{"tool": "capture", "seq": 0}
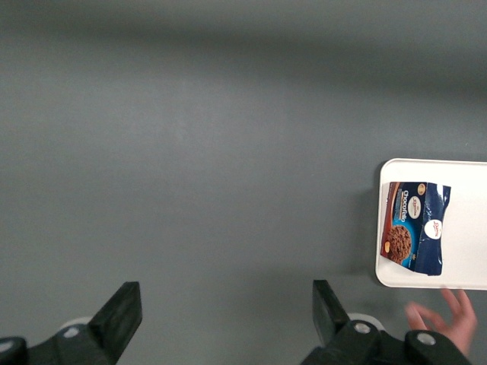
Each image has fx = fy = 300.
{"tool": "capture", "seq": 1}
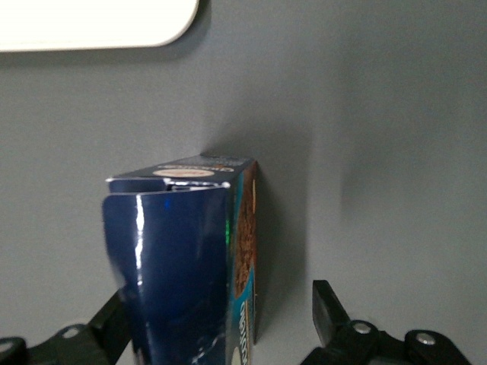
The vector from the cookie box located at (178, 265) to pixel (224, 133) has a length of 136 mm.
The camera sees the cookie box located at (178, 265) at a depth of 95 mm.
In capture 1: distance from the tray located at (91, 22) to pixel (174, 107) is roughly 80 mm
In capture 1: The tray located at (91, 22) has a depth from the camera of 204 mm.
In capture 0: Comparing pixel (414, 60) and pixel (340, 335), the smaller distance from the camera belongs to pixel (340, 335).
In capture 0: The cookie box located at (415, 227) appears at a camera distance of 492 mm.
